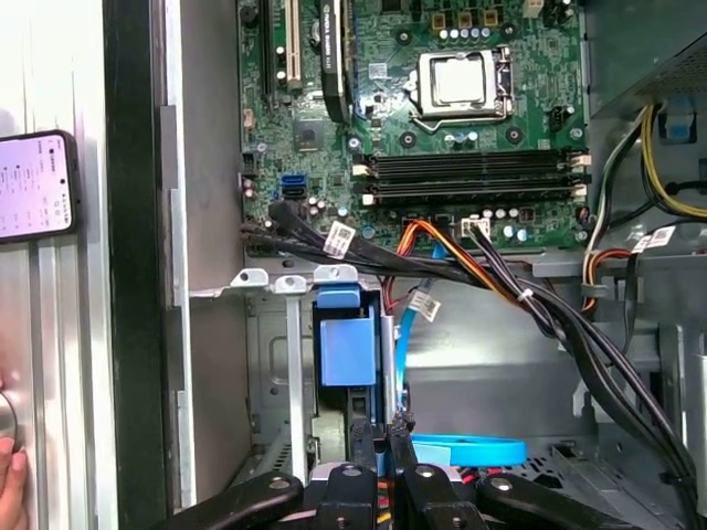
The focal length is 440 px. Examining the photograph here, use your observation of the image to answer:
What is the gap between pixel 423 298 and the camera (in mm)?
273

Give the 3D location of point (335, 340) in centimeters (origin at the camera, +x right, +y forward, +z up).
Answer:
(-0.6, 17.1, -2.7)

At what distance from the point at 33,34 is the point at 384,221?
315 mm

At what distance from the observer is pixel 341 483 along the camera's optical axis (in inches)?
4.28

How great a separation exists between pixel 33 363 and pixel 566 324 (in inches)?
15.13

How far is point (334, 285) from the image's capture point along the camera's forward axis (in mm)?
173

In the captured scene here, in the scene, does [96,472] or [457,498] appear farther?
[96,472]

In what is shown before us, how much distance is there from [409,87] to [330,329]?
0.21 meters

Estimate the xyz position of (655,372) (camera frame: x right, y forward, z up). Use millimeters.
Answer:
(214, 305, -71)

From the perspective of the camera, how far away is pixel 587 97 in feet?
1.03

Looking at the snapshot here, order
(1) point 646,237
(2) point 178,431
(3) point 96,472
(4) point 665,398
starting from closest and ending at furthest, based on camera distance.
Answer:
1. (2) point 178,431
2. (1) point 646,237
3. (4) point 665,398
4. (3) point 96,472

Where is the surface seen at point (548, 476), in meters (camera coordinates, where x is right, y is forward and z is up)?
(0.128, 0.282, -0.134)

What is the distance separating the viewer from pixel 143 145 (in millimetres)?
158

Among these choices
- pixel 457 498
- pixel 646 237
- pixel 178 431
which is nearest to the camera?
pixel 457 498

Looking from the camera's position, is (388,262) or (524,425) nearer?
(388,262)

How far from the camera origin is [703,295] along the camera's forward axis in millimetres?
202

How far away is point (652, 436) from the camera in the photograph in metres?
0.19

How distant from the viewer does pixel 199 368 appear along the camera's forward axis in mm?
230

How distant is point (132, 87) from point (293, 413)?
137 millimetres

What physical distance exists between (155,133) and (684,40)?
25.6cm

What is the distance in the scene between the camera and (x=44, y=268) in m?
0.34

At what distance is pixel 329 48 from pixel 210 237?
12.6 cm

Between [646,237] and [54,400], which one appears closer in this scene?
[646,237]
